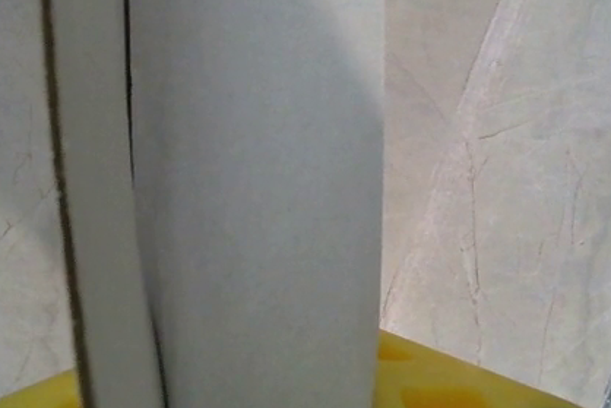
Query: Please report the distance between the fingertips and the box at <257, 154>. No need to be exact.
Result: 2 inches
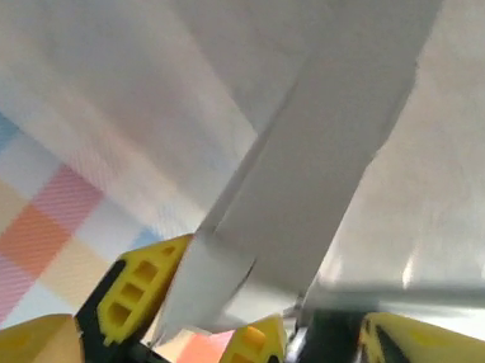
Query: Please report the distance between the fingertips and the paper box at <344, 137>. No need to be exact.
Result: 3 inches
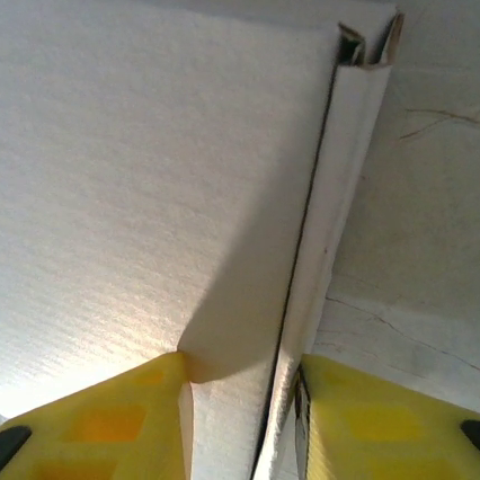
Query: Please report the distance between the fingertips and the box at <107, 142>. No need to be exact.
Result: 2 inches
